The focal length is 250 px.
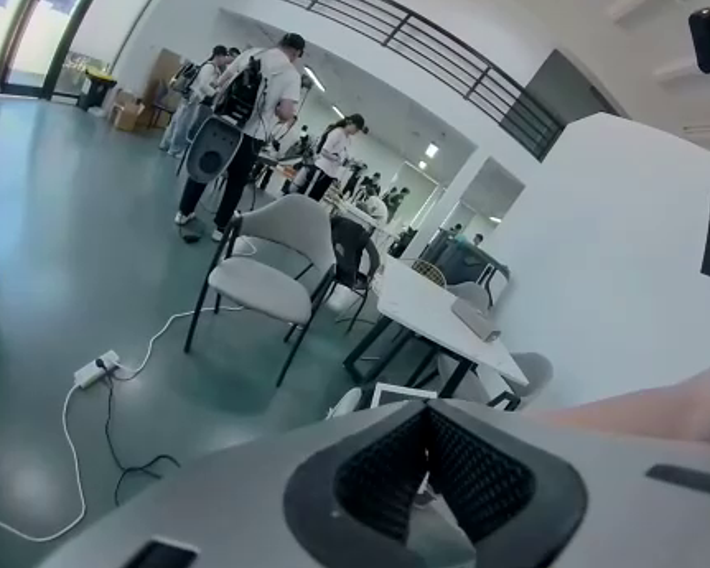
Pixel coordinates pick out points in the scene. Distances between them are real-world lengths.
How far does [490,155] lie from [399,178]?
2.121 metres

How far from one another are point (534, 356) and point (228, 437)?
61.47 inches

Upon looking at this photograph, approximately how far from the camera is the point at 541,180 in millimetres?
2630

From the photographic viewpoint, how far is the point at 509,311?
2065 millimetres

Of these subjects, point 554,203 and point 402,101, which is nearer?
point 554,203

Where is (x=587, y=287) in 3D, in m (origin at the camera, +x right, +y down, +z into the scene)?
(1.647, 0.039, 1.298)

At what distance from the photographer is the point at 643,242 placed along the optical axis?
932 millimetres

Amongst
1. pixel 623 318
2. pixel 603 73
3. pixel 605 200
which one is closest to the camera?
pixel 623 318

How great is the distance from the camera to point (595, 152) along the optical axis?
1.725m

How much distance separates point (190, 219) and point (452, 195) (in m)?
3.223

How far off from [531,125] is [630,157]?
2093 millimetres

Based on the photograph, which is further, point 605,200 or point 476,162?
point 476,162

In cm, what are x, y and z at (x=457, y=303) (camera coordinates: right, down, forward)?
(48.0, 9.8, 111.1)

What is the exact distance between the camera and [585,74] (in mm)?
2142

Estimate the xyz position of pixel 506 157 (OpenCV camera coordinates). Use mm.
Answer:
(2166, -1924, 2971)

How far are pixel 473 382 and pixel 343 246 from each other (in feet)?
4.096

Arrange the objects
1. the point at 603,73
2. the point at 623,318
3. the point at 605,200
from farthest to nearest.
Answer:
the point at 603,73, the point at 605,200, the point at 623,318

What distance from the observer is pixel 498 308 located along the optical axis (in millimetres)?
2266

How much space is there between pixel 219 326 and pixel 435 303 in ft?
3.716

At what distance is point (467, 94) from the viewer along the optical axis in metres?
2.863

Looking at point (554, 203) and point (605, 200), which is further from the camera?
point (554, 203)

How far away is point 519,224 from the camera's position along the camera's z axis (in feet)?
8.682

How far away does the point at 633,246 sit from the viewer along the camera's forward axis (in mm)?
1009
